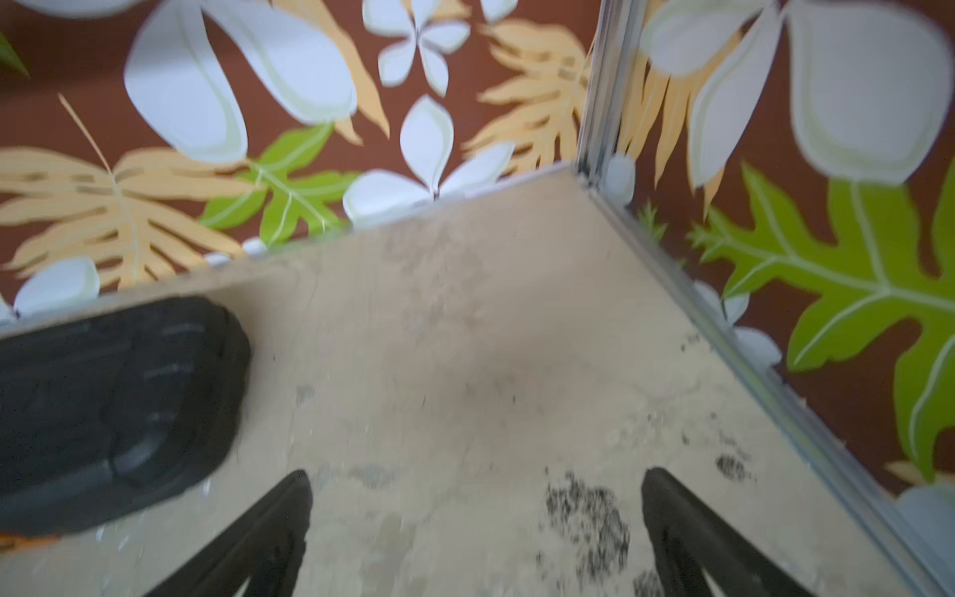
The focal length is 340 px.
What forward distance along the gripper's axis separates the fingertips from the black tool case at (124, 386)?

about 0.117 meters

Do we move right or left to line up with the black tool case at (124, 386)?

left

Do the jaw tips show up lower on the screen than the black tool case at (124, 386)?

yes

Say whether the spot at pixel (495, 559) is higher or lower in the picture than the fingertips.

lower

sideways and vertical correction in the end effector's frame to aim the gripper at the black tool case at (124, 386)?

left by 0.245 meters; down by 0.067 meters

